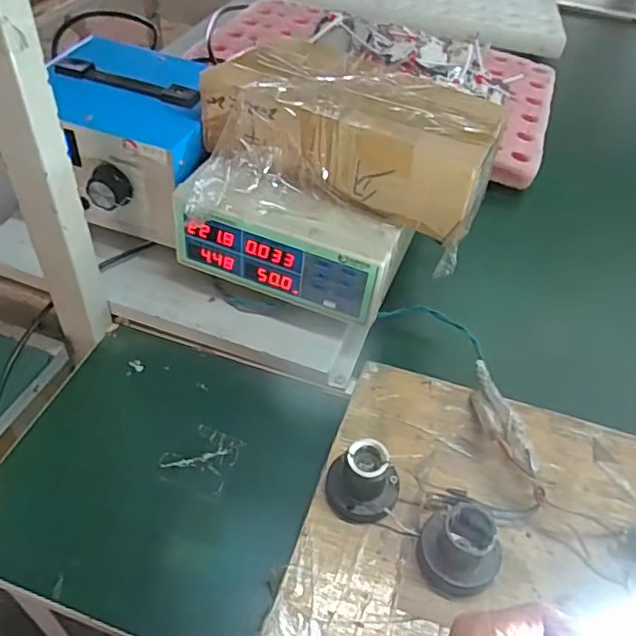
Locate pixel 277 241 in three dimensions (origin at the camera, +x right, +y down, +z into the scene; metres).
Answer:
(-0.037, -0.069, 0.529)

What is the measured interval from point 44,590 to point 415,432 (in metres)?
0.313

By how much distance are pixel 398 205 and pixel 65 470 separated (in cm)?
36.7

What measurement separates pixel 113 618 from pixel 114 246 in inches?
14.64

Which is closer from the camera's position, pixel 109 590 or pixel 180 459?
pixel 109 590

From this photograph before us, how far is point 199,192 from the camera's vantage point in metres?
0.541

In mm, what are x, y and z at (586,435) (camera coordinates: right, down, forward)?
(240, 105, 523)

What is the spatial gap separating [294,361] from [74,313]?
219 mm

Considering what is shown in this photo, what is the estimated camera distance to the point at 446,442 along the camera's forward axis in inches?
20.11

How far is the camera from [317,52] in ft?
1.962

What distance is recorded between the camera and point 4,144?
0.442m

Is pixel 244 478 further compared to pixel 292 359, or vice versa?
pixel 292 359

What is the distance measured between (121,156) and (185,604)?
401mm

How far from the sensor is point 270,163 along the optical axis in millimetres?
551

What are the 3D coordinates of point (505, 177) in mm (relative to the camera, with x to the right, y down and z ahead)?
(257, -193, 804)

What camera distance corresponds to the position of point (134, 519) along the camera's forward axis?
0.466 meters

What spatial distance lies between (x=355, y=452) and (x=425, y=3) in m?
1.067

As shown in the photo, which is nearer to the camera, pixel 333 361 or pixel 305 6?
pixel 333 361

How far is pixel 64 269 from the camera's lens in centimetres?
52.3

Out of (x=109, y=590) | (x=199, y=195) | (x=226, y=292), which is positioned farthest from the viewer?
(x=226, y=292)

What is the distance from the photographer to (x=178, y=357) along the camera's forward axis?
57.8 centimetres

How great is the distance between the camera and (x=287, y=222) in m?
0.528

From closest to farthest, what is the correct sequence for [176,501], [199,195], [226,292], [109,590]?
[109,590] < [176,501] < [199,195] < [226,292]
